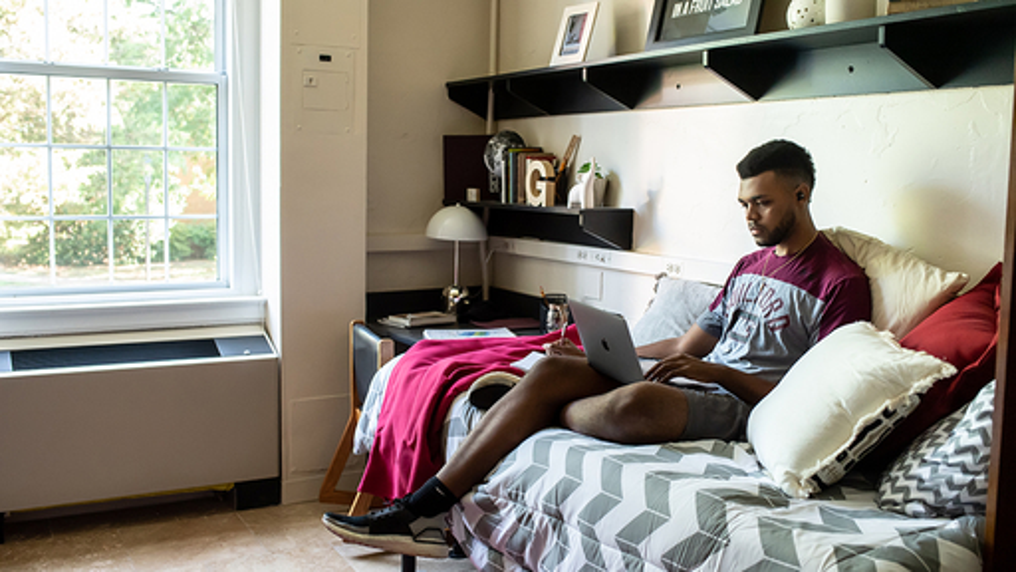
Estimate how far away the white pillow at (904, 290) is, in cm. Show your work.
Edges: (821, 231), (964, 287)
True span: about 39.9 cm
Apparent span = sqrt((964 - 821)^2 + (287 - 231)^2) = 154 px
Focal length: about 850 px
Distance from the camera = focal length * true span / apparent span = 850 * 39.9 / 154 = 220.2 cm
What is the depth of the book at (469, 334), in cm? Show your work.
Edges: (422, 334), (512, 333)
True span: about 35.6 cm
Apparent span = sqrt((512 - 422)^2 + (334 - 333)^2) = 90 px
Distance from the camera = focal length * true span / apparent span = 850 * 35.6 / 90 = 336.2 cm
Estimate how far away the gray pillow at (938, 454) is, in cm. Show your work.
Edges: (983, 388), (983, 514)
True span: about 24.7 cm
Apparent span = 514 - 388 = 126 px
Distance from the camera = focal length * true span / apparent span = 850 * 24.7 / 126 = 166.6 cm
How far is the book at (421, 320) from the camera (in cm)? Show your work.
Edges: (379, 323), (456, 315)
True span: about 32.7 cm
Apparent span = sqrt((456 - 379)^2 + (323 - 315)^2) = 77 px
Distance from the camera = focal length * true span / apparent span = 850 * 32.7 / 77 = 361.0 cm
